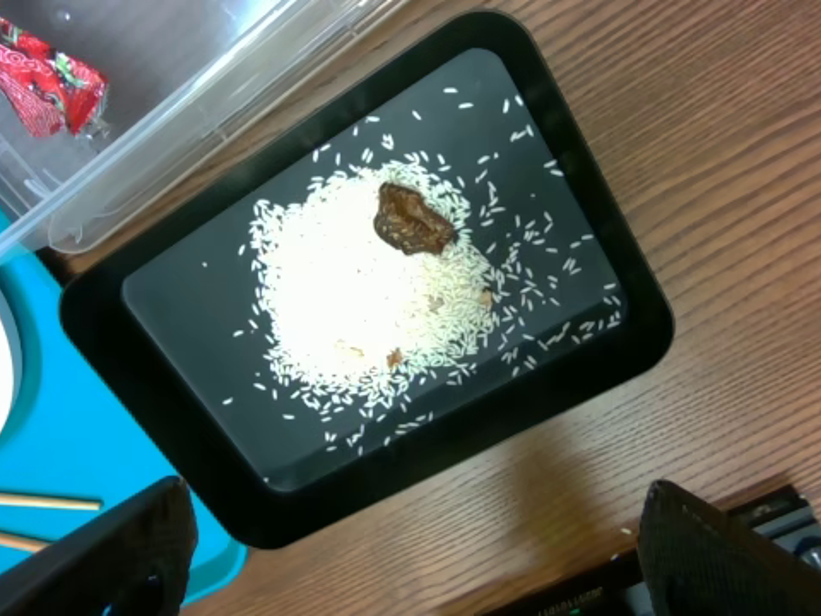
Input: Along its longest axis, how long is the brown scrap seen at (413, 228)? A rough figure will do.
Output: 42 mm
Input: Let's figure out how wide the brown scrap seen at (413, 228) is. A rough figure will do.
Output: 27 mm
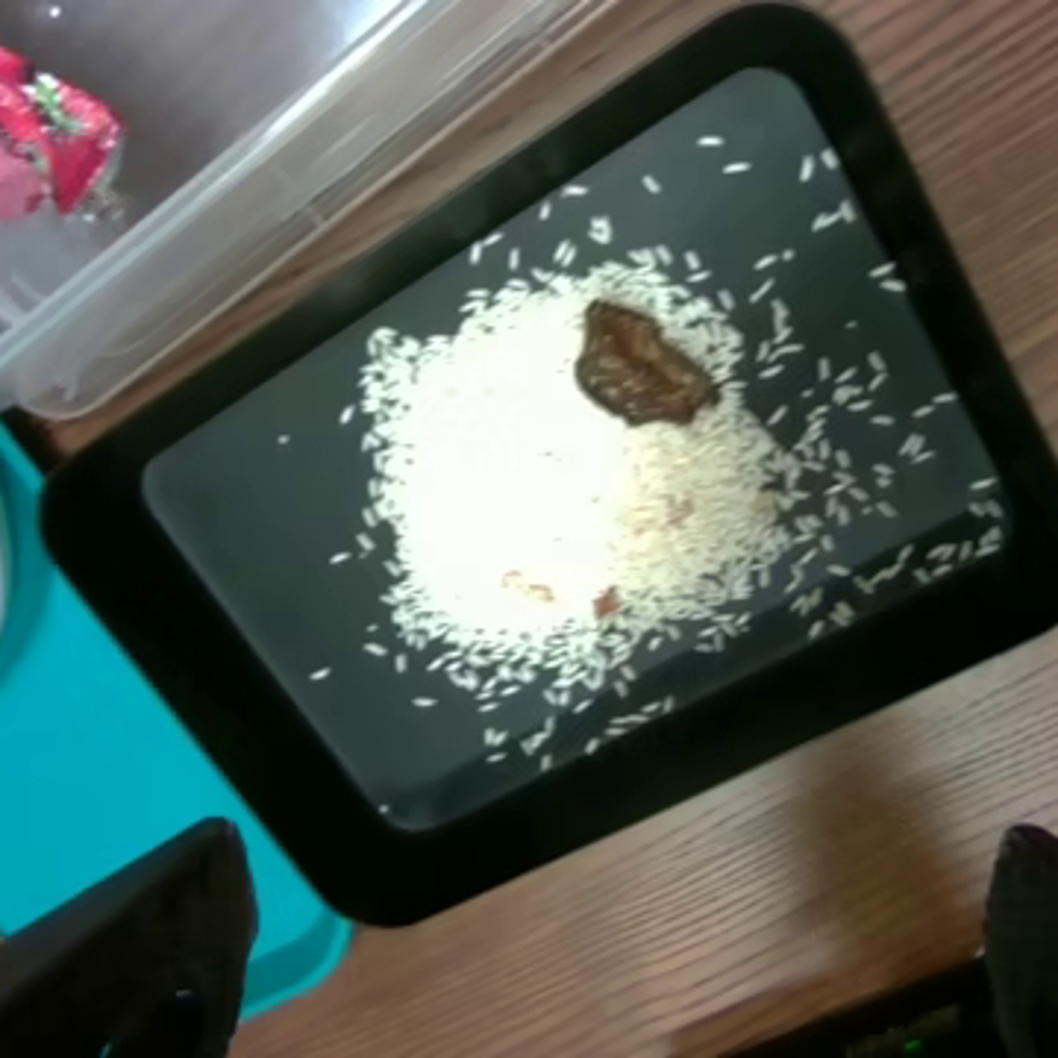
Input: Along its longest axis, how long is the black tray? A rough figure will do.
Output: 279 mm
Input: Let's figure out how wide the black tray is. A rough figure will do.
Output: 195 mm
